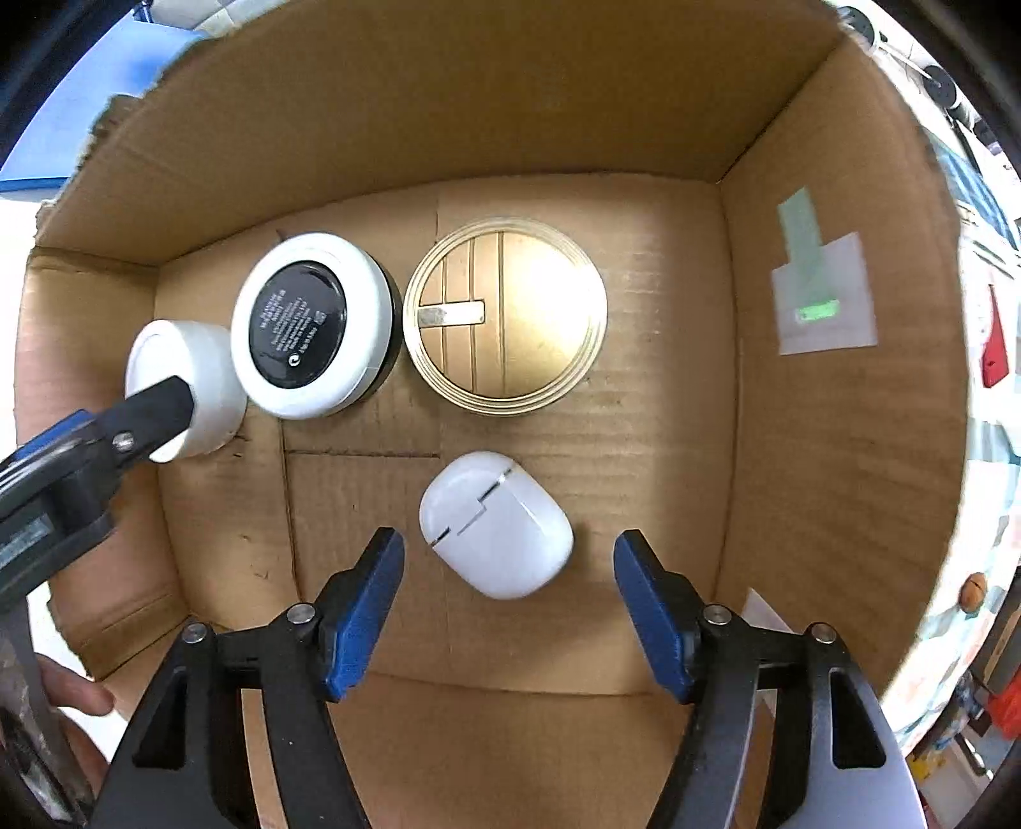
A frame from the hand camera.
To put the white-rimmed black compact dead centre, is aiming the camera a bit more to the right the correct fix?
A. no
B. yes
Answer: A.
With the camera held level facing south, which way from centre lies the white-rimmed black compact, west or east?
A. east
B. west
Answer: A.
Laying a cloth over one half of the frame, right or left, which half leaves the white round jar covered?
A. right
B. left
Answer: B.
